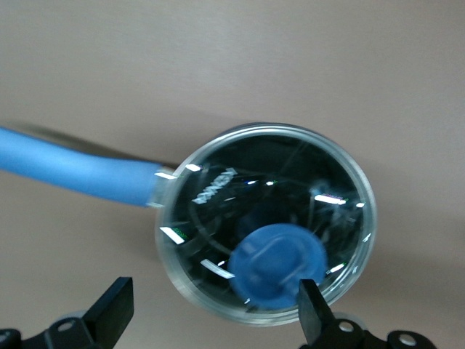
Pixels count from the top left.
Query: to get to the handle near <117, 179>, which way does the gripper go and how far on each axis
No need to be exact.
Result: 3 inches to the left, 2 inches up, 2 inches forward
